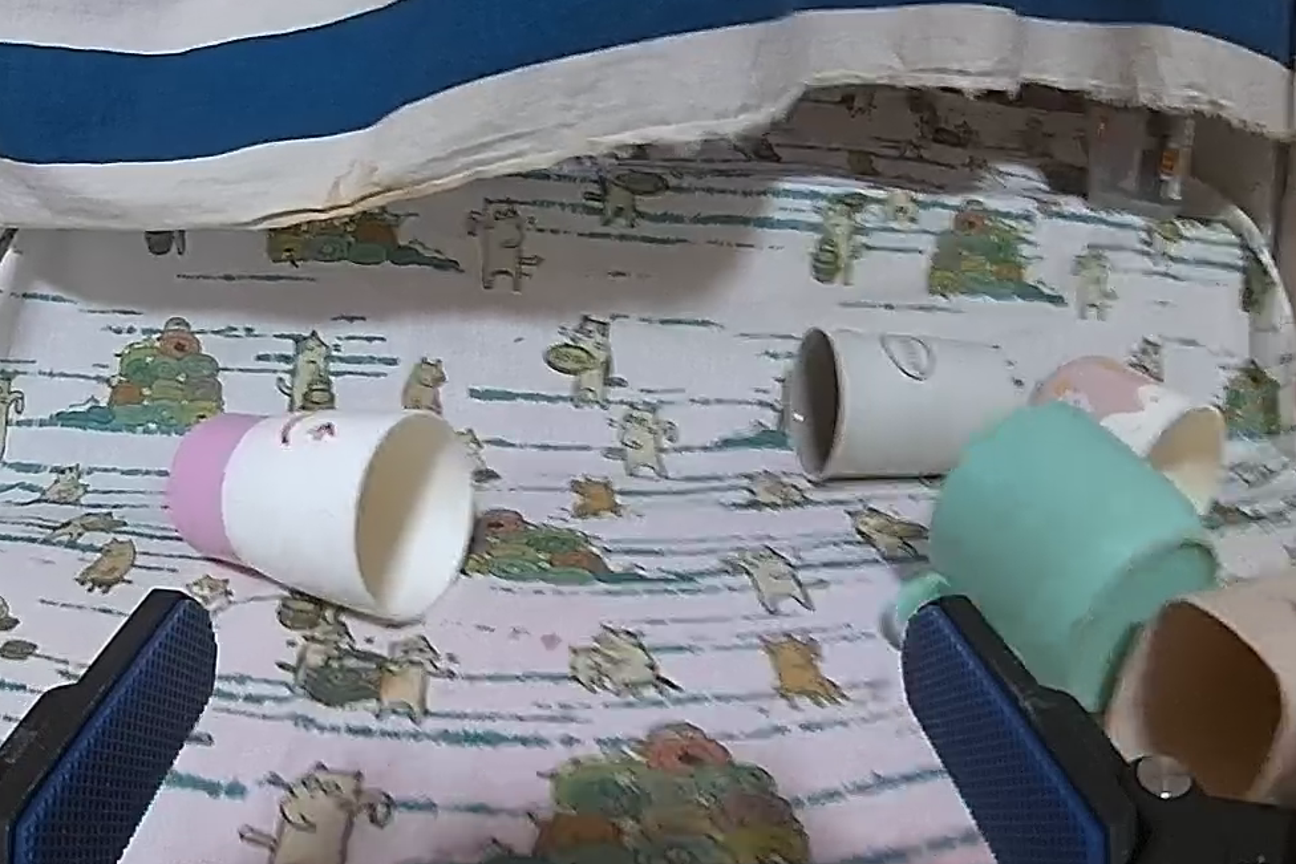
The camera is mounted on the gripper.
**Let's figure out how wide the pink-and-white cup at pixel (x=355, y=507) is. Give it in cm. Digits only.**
6.7

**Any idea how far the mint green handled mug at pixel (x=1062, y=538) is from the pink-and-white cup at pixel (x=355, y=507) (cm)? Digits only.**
23.0

